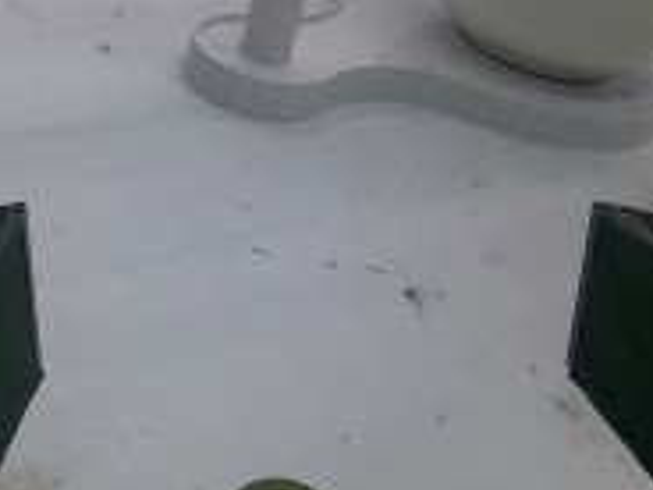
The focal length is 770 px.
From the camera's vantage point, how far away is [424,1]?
0.383 metres

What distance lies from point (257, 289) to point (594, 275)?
119 millimetres

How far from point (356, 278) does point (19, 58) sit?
0.149m

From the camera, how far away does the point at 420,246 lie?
0.818ft

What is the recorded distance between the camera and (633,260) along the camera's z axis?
98 mm

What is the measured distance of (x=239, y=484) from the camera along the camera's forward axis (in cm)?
16.4

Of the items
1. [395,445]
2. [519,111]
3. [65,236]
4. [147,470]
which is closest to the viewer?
[147,470]

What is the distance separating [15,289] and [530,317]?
0.588 feet

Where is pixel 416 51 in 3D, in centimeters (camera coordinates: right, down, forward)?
(3.7, -8.2, 33.3)

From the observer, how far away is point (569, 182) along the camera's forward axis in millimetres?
310

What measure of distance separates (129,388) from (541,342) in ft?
0.394

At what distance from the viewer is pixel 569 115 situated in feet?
1.067

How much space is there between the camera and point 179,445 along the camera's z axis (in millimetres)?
166

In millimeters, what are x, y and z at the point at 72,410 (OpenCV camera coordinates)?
(-56, 36, 165)

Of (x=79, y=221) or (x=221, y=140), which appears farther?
(x=221, y=140)

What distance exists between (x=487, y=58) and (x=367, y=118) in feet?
0.254

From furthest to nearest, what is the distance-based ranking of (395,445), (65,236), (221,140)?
(221,140) > (65,236) > (395,445)

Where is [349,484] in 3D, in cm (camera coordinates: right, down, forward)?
(0.5, 5.3, 17.2)

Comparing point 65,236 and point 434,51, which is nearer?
point 65,236

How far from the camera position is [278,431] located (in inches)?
6.99

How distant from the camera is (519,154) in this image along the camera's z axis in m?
0.317

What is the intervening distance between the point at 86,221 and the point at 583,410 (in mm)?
144

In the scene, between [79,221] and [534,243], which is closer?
[79,221]
